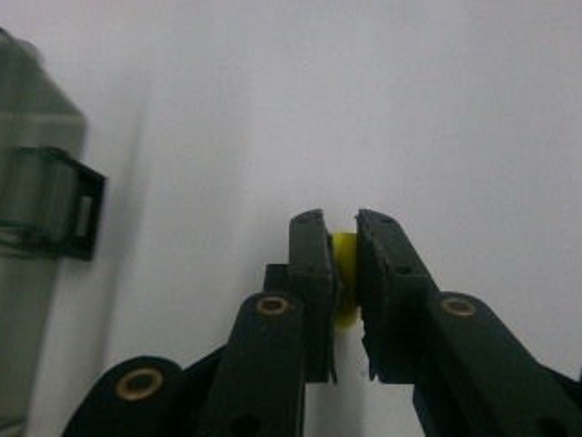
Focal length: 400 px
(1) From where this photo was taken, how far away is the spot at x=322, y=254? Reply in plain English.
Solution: About 8.3 cm from the camera.
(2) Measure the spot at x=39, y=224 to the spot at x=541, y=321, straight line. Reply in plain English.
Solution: It's about 14.9 cm.
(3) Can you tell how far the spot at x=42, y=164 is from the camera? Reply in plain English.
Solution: About 10.4 cm from the camera.
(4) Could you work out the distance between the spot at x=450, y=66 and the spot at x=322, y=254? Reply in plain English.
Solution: Best guess: 10.6 cm.
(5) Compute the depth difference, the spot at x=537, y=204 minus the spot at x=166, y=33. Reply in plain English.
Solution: -2.1 cm, approximately.
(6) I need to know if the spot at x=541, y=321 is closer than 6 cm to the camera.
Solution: no
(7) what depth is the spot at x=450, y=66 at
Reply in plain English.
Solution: 14.7 cm or so.
